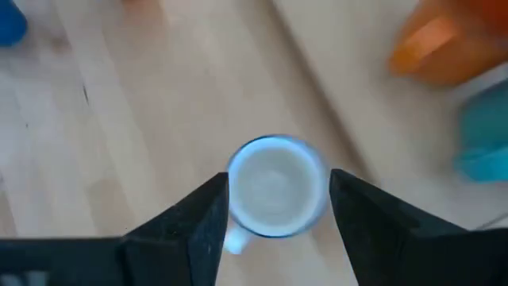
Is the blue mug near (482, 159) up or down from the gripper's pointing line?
down
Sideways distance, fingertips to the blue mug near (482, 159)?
right 17.8 cm
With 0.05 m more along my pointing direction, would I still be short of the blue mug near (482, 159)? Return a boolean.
true
